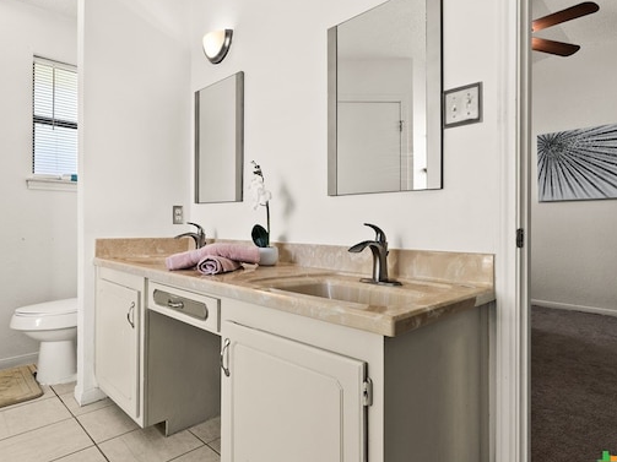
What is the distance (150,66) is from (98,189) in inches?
32.2

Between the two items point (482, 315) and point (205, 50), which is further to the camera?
point (205, 50)

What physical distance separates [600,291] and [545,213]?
38.0 inches

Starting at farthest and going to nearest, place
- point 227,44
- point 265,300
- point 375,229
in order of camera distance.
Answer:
point 227,44 > point 375,229 > point 265,300

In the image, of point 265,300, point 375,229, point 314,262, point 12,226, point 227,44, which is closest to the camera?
point 265,300

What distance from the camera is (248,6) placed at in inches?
80.9

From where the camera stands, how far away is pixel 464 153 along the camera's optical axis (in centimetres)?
123

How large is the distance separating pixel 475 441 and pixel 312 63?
61.3 inches

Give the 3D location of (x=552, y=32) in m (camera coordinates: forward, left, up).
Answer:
(3.48, -2.22, 1.81)

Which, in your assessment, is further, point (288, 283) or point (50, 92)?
point (50, 92)

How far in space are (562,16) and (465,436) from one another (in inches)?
105

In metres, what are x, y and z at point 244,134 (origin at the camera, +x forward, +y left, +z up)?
(2.10, 0.35, 0.53)

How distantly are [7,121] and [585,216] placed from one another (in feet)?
17.0

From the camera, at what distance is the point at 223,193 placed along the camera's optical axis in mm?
2235

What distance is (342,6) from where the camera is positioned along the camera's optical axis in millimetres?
1594

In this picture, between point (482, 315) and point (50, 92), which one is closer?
point (482, 315)

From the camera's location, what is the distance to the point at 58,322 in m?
2.24

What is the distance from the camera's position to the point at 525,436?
1.11 metres

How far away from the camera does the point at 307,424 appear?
3.11 ft

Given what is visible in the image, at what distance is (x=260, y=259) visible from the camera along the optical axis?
1.70 meters

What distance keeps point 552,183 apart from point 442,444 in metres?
4.25

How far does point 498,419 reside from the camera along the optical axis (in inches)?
44.9

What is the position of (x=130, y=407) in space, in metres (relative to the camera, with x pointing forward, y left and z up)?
(1.76, 0.80, -0.79)
